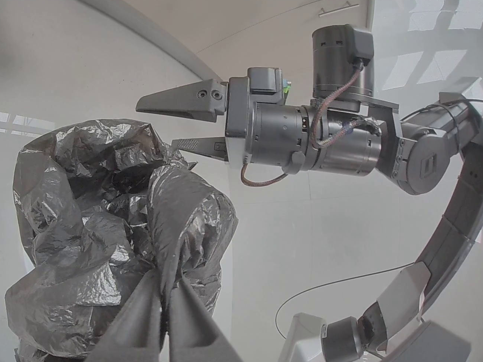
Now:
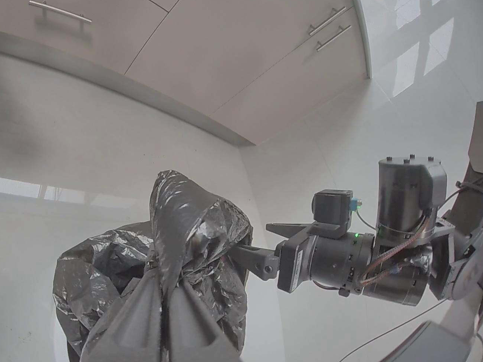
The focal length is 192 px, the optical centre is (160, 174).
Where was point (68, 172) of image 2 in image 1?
[43, 87]
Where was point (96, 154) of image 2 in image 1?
[73, 72]
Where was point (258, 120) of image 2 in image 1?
[244, 69]
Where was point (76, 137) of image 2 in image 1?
[54, 52]
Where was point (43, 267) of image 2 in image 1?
[12, 183]
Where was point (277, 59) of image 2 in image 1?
[276, 13]
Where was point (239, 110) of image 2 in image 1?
[227, 54]
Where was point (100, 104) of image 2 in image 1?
[83, 23]
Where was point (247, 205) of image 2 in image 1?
hidden
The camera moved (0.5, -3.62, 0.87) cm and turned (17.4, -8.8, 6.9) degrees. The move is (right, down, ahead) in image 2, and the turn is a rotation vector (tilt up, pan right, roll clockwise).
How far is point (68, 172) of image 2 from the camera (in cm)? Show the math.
Same point in image 1: (43, 87)
Lens distortion: too large to triangulate
Depth: about 43.8 cm
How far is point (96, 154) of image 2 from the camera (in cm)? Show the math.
Same point in image 1: (73, 72)
Lens distortion: too large to triangulate
Depth: about 50.7 cm
